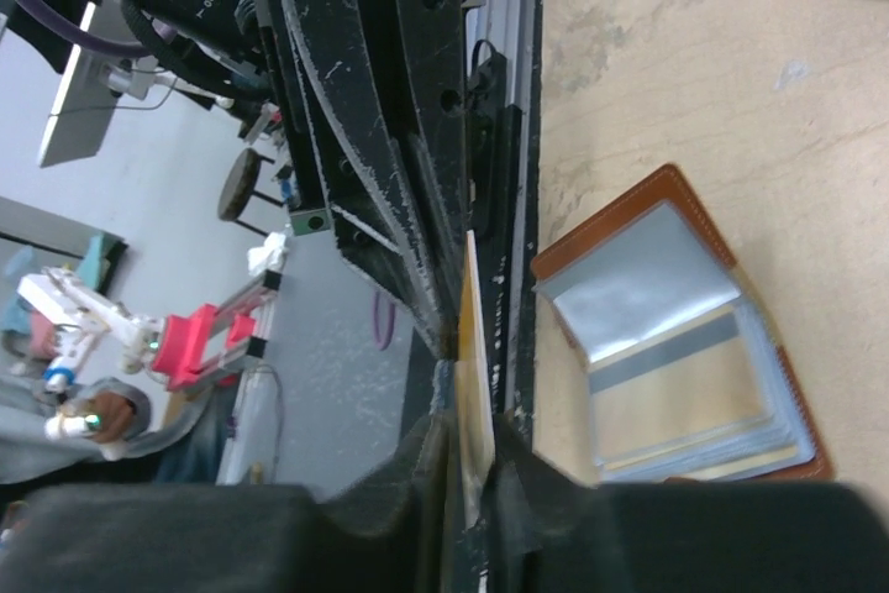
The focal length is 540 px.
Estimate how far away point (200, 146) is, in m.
2.627
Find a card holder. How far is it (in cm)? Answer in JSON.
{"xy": [698, 400], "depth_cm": 24.1}
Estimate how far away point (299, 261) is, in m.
0.795
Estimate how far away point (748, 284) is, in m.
0.248
